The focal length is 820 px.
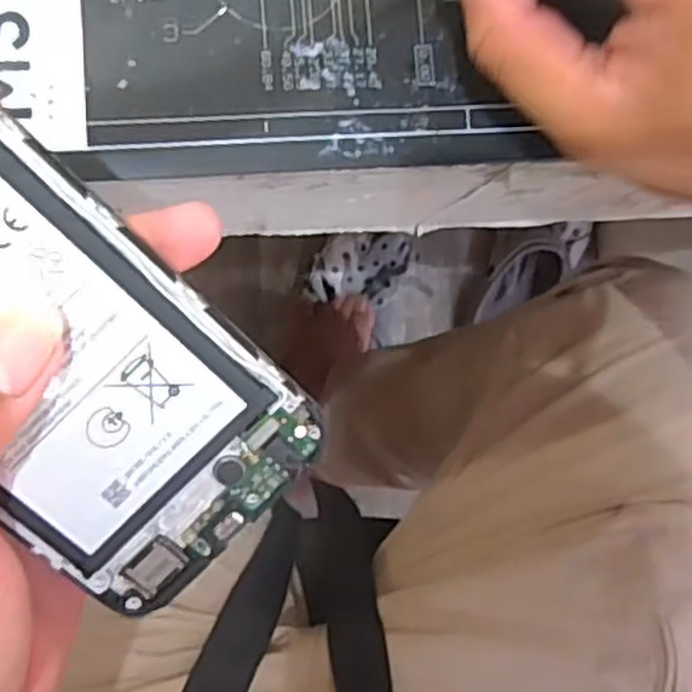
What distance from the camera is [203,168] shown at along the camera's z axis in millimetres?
252

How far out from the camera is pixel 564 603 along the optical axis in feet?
1.497

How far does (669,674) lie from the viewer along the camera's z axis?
1.472 feet

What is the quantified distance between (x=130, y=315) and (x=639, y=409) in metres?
0.378

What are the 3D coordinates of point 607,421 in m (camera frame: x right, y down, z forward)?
(0.153, 0.042, 0.495)

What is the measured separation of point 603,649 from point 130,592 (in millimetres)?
313

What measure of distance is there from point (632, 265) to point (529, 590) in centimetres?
23.0

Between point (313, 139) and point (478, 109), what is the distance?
0.178ft

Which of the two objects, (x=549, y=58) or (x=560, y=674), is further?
(x=560, y=674)

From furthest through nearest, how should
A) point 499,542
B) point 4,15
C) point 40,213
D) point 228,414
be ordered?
point 499,542, point 4,15, point 228,414, point 40,213

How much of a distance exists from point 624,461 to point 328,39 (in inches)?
12.83

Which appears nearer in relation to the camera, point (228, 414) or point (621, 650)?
point (228, 414)

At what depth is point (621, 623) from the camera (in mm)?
449

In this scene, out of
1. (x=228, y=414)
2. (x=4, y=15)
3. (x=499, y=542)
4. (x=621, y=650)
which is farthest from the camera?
(x=499, y=542)

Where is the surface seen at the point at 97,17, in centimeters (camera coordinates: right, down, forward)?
(-7.7, -10.2, 24.4)

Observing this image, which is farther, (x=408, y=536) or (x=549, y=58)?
(x=408, y=536)

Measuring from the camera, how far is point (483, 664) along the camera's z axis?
0.456 metres

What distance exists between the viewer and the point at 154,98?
24.6 centimetres

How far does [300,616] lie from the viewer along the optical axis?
541 millimetres

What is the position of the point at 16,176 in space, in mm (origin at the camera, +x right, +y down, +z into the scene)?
(-72, -37, 173)

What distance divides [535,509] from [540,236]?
0.581 meters

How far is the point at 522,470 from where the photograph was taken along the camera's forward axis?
0.509 metres

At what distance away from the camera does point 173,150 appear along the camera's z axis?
0.815ft
